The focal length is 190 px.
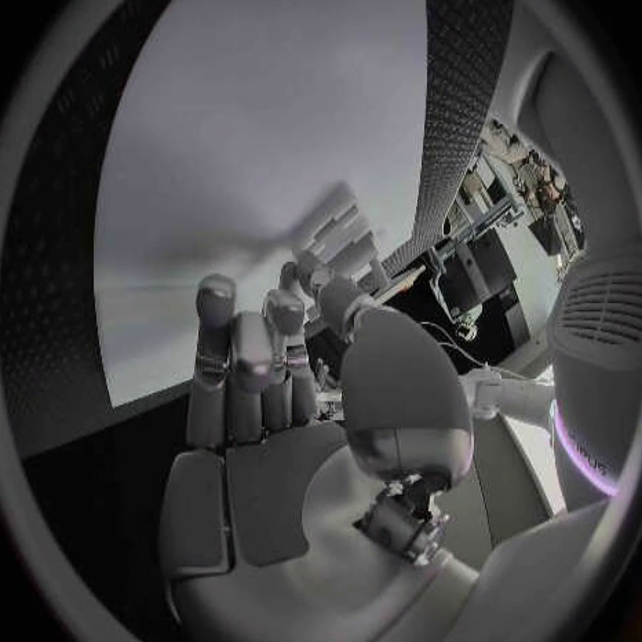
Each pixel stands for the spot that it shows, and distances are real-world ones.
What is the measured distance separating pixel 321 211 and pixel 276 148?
55 mm

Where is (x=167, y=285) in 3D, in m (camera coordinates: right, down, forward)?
(-0.093, -0.017, 0.088)

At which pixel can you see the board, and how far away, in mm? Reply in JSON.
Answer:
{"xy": [269, 167], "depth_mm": 70}

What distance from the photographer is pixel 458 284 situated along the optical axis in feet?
3.421

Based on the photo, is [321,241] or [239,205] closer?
[239,205]

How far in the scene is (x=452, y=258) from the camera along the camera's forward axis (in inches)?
41.03

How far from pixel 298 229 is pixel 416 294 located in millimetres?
2684

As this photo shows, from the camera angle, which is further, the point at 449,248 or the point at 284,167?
the point at 449,248

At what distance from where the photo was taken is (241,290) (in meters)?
0.144

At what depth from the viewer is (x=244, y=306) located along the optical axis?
170 mm

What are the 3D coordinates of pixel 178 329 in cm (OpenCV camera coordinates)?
(-12.5, 0.7, 13.4)

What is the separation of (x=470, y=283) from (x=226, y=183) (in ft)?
4.521

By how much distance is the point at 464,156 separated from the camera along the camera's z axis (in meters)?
0.148

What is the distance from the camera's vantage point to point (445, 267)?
3.571 feet

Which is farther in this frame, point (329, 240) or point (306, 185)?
point (329, 240)

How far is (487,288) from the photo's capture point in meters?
0.887

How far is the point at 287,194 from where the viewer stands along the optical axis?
0.295 ft
